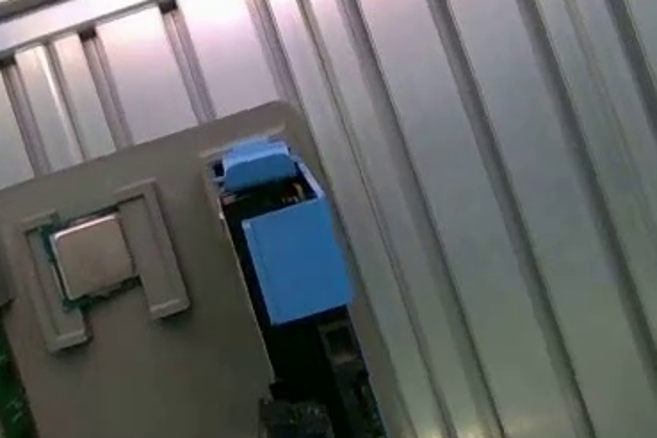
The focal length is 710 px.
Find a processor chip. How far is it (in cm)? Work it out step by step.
Position in the image: (91, 253)
Endpoints: (81, 220), (105, 295)
Apparent span = √((105 - 81)² + (295 - 220)²) = 79 px
True span ≈ 3.4 cm
Depth = focal length · true span / apparent span = 710 · 3.4 / 79 = 30.6 cm
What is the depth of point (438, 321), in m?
0.32
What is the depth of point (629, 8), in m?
0.33
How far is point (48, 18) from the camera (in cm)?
32.6
